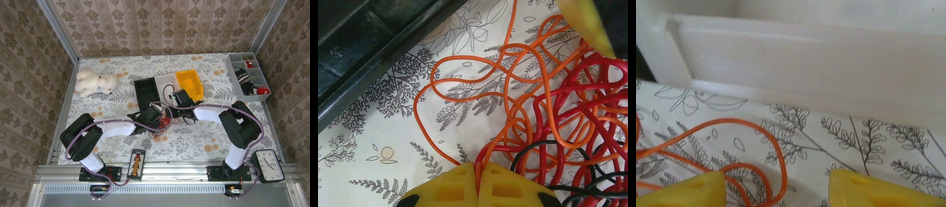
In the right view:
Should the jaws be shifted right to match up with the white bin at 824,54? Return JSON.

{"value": true}

